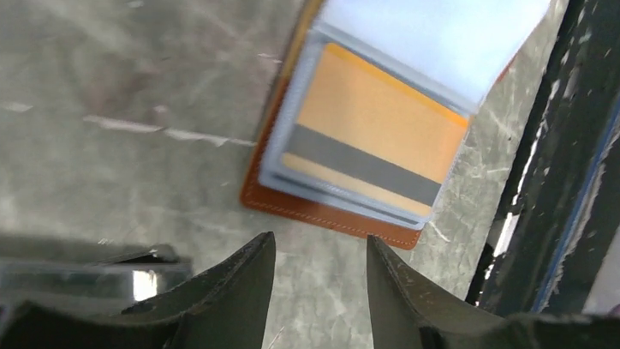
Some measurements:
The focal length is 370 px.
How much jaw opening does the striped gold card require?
Around 54 millimeters.
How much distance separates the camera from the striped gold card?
Around 170 millimeters.
